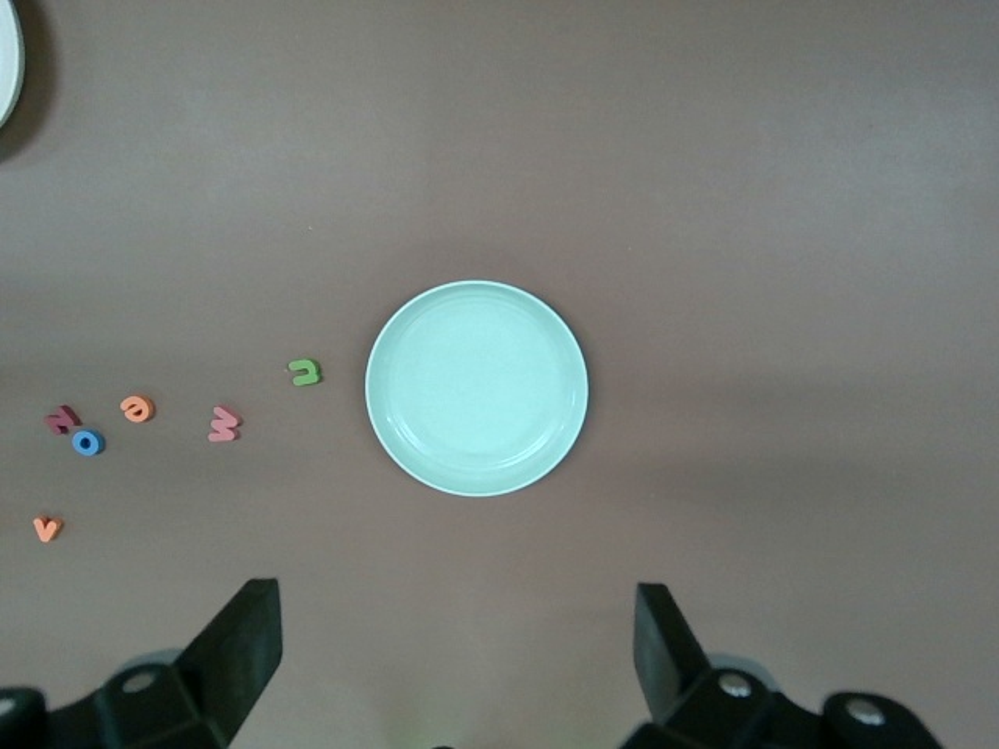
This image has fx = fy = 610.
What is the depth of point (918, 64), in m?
0.496
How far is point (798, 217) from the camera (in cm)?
52.4
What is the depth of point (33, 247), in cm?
54.5
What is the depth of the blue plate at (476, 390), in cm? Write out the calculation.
True span ~ 19.8 cm
Edge pixels: (366, 388), (587, 388)
Span in pixels = 587 - 366 = 221 px
Depth = focal length * true span / span in pixels = 610 * 19.8 / 221 = 54.7 cm
